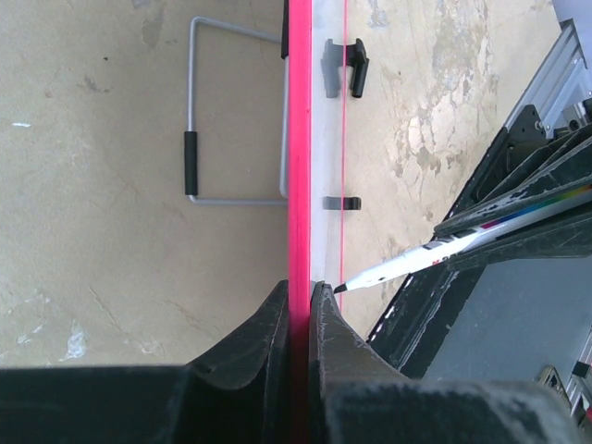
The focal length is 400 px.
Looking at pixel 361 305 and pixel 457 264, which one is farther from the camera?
pixel 361 305

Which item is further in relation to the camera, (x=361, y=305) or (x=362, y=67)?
(x=361, y=305)

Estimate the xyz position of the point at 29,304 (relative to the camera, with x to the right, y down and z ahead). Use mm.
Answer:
(-187, 58, 291)

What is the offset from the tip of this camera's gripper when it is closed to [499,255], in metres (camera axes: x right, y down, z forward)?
(0.083, -0.011, 0.013)

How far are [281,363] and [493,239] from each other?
12.1 centimetres

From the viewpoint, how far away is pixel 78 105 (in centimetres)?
29.6

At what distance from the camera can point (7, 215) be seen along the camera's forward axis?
0.922 ft

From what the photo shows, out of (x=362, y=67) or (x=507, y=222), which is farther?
(x=362, y=67)

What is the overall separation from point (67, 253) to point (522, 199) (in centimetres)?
29.7

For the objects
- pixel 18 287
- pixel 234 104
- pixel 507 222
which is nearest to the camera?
pixel 507 222

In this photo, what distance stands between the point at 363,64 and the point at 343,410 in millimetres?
433

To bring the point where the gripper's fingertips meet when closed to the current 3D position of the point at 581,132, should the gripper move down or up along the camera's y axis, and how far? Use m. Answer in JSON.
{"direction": "up", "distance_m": 0.067}

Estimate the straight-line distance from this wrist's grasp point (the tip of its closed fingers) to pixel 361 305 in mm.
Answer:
327

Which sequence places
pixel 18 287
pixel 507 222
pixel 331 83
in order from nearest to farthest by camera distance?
pixel 507 222, pixel 18 287, pixel 331 83

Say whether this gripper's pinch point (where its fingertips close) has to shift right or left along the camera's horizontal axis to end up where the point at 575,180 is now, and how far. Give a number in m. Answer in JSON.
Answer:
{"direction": "right", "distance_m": 0.105}

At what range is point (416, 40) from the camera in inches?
18.46

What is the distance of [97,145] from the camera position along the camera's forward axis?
0.305m

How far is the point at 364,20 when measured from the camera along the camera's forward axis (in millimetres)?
427

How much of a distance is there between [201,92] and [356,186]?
0.190 metres

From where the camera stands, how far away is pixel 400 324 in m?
0.487

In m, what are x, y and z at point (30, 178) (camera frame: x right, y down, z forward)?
(-0.182, -0.030, 0.286)

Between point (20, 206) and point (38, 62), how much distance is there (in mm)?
99

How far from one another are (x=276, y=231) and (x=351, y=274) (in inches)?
4.47

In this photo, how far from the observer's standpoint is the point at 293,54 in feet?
0.340

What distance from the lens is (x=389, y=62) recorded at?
450mm

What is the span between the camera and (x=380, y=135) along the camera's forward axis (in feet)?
1.485

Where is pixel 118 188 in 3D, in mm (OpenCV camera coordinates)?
(-135, -26, 314)
